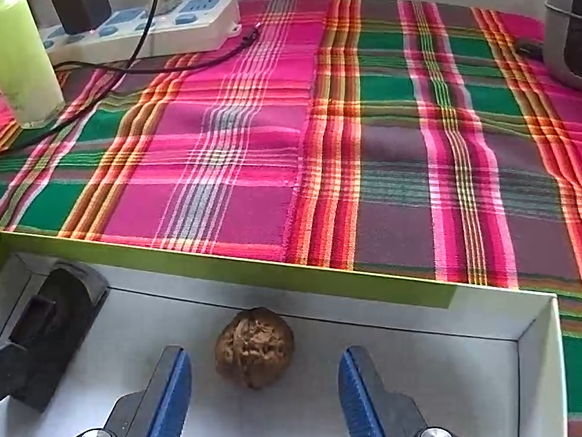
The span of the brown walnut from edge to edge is 0.027 m.
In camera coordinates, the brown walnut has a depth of 0.141 m.
